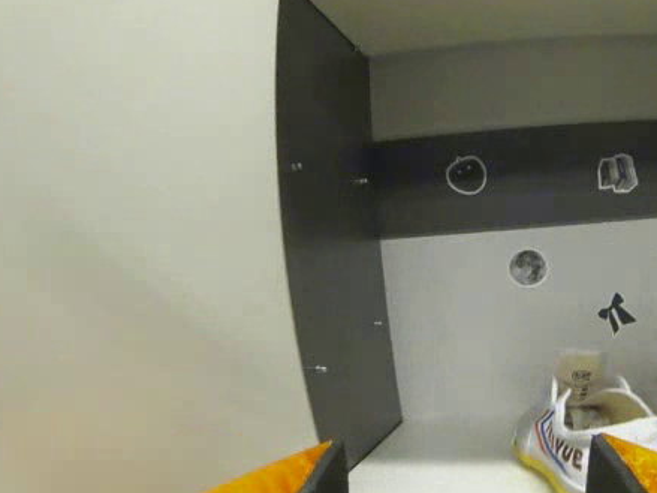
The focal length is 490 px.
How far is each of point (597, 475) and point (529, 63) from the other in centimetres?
47.2

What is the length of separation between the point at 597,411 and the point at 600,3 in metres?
0.40

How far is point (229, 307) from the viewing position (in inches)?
8.48

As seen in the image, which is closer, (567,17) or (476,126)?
(567,17)

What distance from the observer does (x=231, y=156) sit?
0.741 feet

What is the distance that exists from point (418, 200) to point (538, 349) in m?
0.23

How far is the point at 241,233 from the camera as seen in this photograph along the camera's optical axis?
23.2cm

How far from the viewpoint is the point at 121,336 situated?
153mm

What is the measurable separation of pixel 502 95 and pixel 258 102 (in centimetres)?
32.1

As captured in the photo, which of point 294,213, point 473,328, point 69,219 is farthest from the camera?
point 473,328

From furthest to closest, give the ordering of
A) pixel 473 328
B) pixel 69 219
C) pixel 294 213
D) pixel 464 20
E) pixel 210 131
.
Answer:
pixel 473 328 > pixel 464 20 > pixel 294 213 > pixel 210 131 > pixel 69 219

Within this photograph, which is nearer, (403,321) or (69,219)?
(69,219)

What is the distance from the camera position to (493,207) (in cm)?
47.5

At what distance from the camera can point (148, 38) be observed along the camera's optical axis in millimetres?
166

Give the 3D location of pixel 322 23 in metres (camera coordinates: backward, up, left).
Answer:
(-0.384, 0.220, 0.018)

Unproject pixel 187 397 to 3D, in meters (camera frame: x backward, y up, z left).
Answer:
(-0.178, -0.066, 0.060)

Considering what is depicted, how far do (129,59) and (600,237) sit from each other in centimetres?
46.1

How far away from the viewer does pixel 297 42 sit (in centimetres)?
32.9

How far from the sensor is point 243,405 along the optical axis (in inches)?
8.33

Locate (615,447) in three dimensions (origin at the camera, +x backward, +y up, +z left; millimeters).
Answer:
(-114, -72, -82)

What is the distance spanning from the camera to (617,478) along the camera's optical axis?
0.10 m

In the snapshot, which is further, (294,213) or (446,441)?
(446,441)
